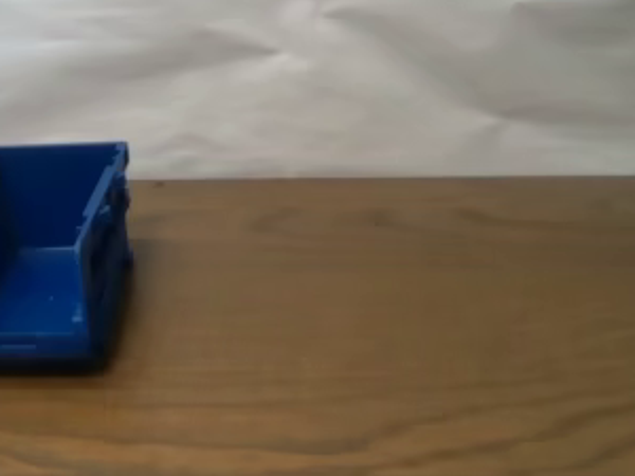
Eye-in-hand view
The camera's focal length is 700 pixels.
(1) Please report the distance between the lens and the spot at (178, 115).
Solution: I'd estimate 57.2 centimeters.
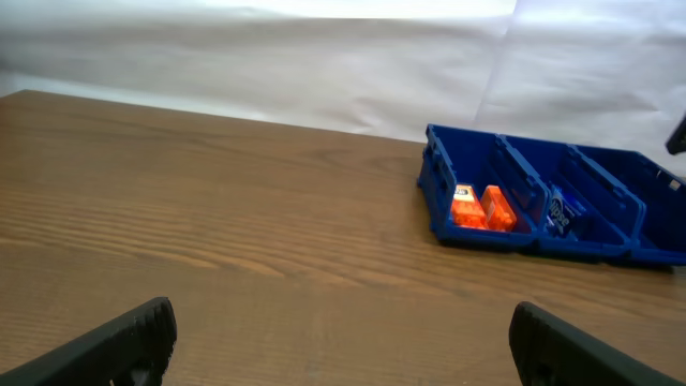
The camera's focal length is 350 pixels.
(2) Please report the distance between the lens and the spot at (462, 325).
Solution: I'd estimate 29.8 centimeters.
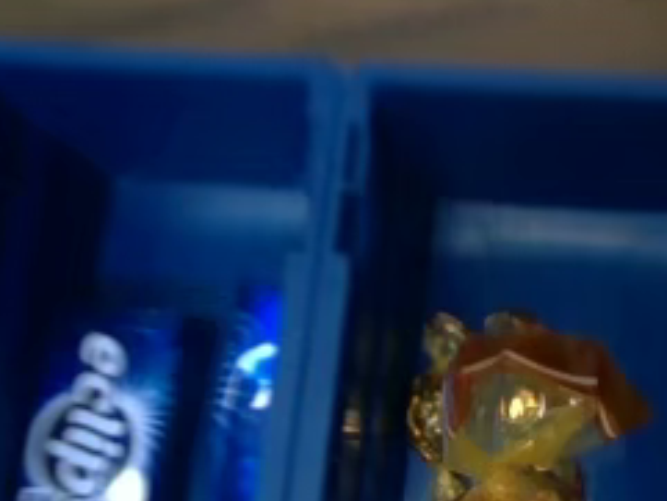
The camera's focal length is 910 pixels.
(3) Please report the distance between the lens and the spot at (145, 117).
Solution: I'd estimate 27.5 centimeters.
